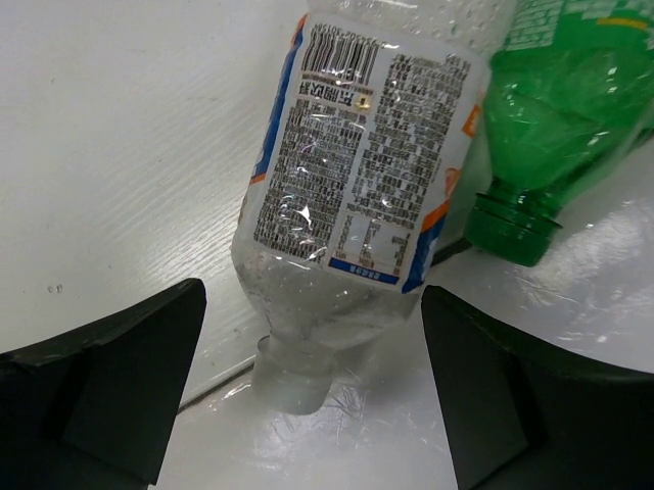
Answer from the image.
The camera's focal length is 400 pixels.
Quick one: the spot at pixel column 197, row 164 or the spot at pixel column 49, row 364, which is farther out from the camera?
spot at pixel column 197, row 164
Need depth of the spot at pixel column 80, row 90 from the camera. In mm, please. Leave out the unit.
188
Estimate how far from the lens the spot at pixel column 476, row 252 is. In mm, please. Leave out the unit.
172
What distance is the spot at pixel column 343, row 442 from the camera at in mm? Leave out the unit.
186
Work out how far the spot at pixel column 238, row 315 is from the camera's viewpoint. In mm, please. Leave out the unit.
189
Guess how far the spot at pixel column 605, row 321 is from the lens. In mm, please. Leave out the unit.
168
